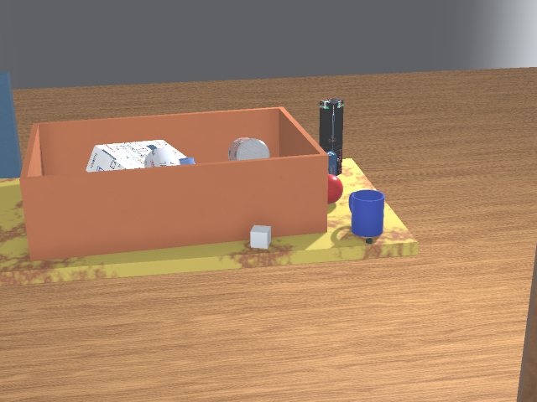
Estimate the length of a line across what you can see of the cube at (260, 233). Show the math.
Actual span ≈ 4.4 cm
Endpoints: (260, 225), (260, 247)
Span in the image = 247 − 225 = 22 px
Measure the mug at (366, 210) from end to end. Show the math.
Actual span ≈ 10.4 cm
Endpoints: (366, 189), (366, 236)
Span in the image = 236 − 189 = 47 px
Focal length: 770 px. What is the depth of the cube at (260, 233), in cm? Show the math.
Distance from the camera = focal length × actual span / span in the image = 770 × 4.4 / 22 = 154.0 cm
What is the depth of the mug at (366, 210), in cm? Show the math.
Distance from the camera = focal length × actual span / span in the image = 770 × 10.4 / 47 = 170.4 cm
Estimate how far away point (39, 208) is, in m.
1.473
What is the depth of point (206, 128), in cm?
189.0
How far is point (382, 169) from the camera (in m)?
4.230
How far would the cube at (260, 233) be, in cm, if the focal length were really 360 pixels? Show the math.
Distance from the camera = focal length × actual span / span in the image = 360 × 4.4 / 22 = 72.0 cm
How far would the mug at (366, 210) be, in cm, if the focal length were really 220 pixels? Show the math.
Distance from the camera = focal length × actual span / span in the image = 220 × 10.4 / 47 = 48.7 cm
